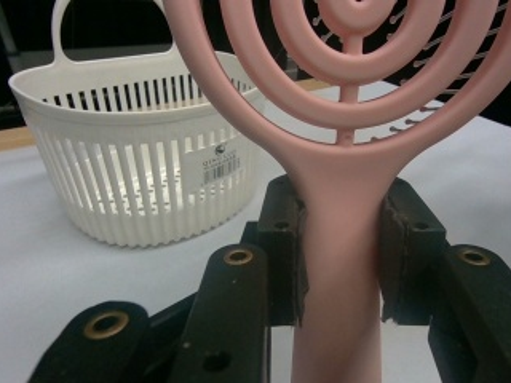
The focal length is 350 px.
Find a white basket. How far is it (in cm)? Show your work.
Position in the image: (149, 160)
Edge pixels: (54, 49), (202, 231)
Size in the image = √((202 - 54)² + (231 - 49)²) = 235 px
Physical size ≈ 15.2 cm
Depth = focal length × physical size / size in the image = 350 × 15.2 / 235 = 22.6 cm
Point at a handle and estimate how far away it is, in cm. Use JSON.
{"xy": [55, 39], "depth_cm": 21.9}
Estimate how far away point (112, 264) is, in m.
0.224
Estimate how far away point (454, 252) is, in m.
0.073
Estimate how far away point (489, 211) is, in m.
0.324
